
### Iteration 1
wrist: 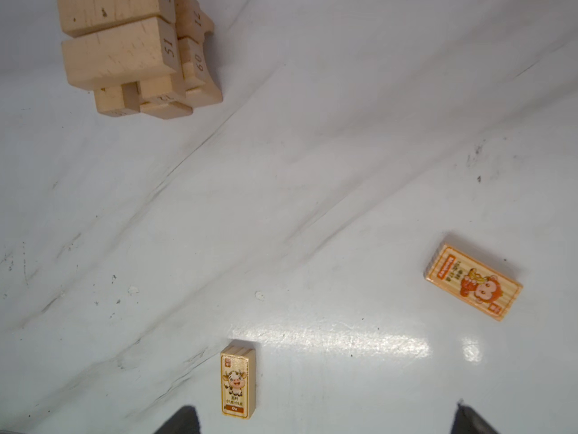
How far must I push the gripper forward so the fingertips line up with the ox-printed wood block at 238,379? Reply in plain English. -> About 137 millimetres.

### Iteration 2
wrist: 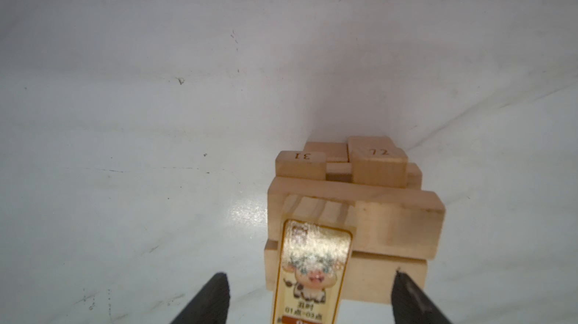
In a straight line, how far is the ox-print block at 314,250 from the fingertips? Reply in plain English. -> I estimate 13 millimetres.

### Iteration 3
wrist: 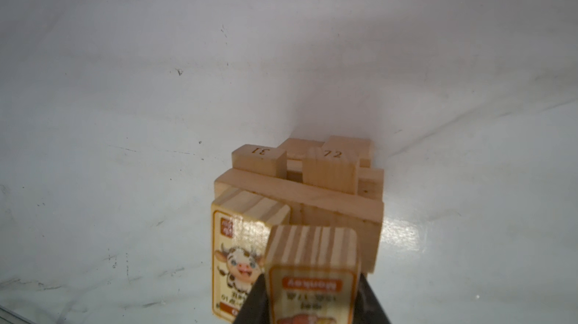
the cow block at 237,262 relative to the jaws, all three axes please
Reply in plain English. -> Approximately 28 millimetres to the left, 3 millimetres up and 9 millimetres forward.
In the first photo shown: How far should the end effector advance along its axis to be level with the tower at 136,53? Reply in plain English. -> About 153 millimetres, forward only.
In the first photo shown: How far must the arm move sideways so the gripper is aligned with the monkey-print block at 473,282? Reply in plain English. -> Maybe 109 millimetres to the right.
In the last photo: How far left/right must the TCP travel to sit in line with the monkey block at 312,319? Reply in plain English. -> I'd say 2 millimetres to the right.
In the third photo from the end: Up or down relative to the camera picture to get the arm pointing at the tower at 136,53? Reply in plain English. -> The gripper should go up.
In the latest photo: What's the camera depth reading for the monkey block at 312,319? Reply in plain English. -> Maybe 81 millimetres.
